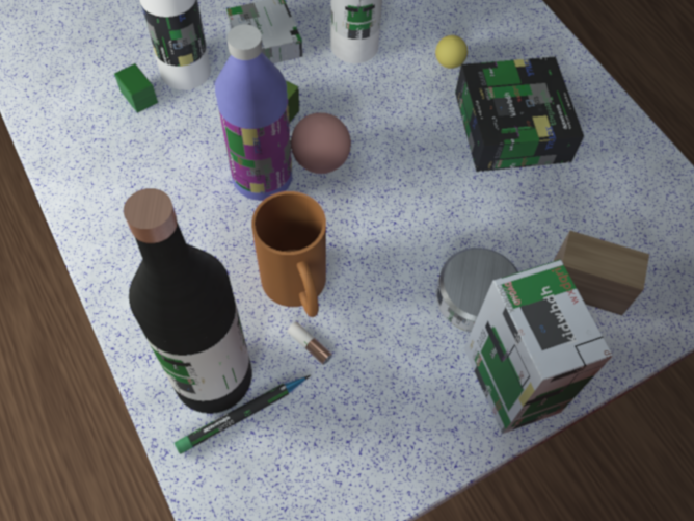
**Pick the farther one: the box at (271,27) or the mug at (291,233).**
the box

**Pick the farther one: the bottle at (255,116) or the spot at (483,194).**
the spot at (483,194)

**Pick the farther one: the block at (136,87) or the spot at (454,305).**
the block at (136,87)

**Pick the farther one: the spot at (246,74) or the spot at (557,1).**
the spot at (557,1)

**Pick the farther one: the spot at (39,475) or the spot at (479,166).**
the spot at (39,475)

